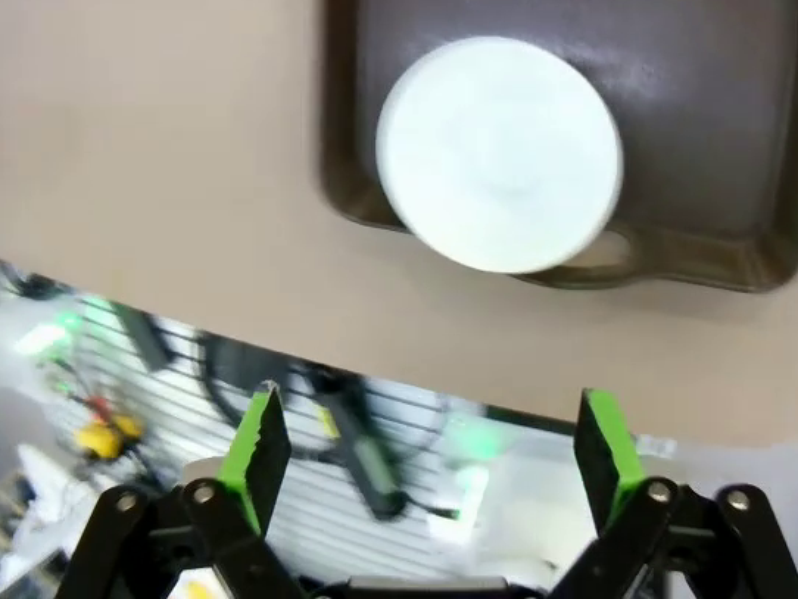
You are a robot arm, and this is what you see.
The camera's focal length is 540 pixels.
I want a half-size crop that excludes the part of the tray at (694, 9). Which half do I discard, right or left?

right

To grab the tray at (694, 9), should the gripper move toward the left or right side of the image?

right

